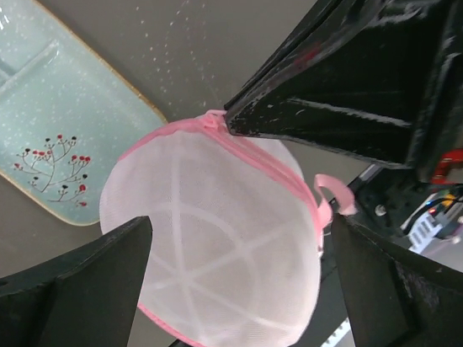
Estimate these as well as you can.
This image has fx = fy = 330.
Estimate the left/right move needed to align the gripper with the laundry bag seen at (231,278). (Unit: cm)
left by 0.4

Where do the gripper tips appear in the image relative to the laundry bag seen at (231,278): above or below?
above

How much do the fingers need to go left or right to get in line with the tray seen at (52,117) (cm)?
left by 17.8

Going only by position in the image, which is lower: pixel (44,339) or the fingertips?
pixel (44,339)

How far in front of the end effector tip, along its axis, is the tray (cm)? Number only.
16.3

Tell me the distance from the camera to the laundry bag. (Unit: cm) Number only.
18.0

